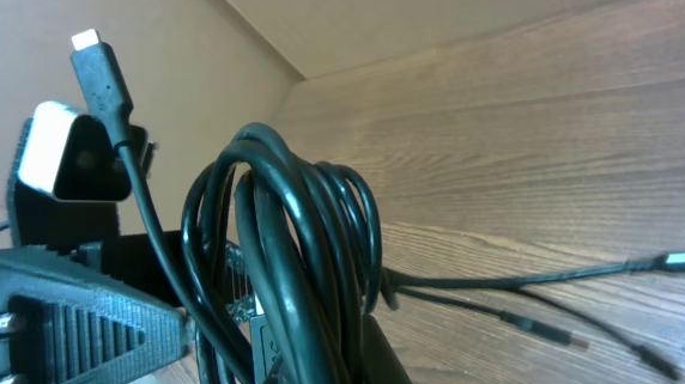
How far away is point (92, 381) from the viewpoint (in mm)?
133

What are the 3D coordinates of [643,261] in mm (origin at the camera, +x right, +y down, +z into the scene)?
(287, 66, 361)

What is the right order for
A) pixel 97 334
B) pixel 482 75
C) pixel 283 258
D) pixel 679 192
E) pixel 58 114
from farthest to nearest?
pixel 482 75 → pixel 679 192 → pixel 58 114 → pixel 97 334 → pixel 283 258

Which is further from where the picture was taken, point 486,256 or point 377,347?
point 486,256

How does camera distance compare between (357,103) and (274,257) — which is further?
(357,103)

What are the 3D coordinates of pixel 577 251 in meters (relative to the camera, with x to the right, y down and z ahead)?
(0.249, 0.063, 0.403)

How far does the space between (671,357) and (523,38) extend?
1.568 ft

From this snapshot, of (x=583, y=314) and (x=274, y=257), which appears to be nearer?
(x=274, y=257)

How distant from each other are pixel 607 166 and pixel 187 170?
2.781 feet

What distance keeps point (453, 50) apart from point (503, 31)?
94 millimetres

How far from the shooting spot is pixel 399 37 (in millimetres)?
777

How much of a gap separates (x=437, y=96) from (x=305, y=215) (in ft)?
2.129

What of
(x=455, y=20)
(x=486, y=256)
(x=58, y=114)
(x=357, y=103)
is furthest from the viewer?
(x=357, y=103)

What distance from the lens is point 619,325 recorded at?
34.9 centimetres

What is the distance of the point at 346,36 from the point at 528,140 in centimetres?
49.1

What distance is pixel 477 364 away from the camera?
41.7 cm

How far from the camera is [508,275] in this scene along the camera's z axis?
0.441 m

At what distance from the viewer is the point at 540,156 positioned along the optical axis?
48.7 centimetres

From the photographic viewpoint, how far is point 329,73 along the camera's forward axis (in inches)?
39.34

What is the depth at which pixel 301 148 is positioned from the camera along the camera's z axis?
903mm

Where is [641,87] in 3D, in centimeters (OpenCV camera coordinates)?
(35.0, -12.2, 44.3)

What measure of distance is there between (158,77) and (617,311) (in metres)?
0.939

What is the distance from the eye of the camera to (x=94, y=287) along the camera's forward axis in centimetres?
13.3
